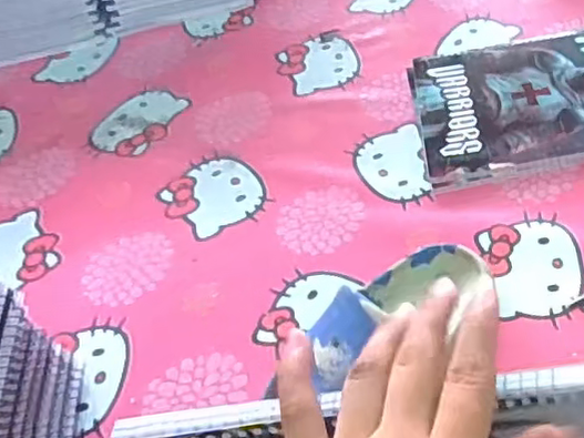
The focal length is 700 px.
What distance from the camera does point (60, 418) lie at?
0.493 m

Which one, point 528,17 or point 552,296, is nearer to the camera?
point 552,296

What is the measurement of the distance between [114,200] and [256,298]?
0.563ft

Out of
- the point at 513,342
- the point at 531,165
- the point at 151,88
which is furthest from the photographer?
the point at 151,88

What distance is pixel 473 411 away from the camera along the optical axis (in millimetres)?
257

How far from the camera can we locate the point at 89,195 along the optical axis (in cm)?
63.7

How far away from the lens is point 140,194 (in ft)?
2.036

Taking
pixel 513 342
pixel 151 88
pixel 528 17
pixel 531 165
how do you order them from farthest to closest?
pixel 151 88 → pixel 528 17 → pixel 531 165 → pixel 513 342

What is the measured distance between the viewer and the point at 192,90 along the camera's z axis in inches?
27.27

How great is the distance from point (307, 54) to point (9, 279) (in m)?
0.310

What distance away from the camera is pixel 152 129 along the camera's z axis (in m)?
0.674

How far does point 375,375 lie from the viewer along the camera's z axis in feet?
0.927

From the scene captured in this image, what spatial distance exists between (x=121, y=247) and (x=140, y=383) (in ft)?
0.403

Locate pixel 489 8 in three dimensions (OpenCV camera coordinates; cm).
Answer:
(19.3, -20.8, 64.9)

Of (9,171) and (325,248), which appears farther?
(9,171)

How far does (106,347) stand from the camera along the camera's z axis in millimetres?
539

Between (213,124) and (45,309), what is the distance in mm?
198

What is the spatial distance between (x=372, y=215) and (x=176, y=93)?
25.6 cm

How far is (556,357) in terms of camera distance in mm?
428

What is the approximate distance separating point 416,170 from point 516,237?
0.104 meters

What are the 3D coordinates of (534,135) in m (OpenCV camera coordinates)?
(0.193, -0.065, 0.527)

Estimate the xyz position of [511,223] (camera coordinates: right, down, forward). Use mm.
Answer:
(162, 4, 497)
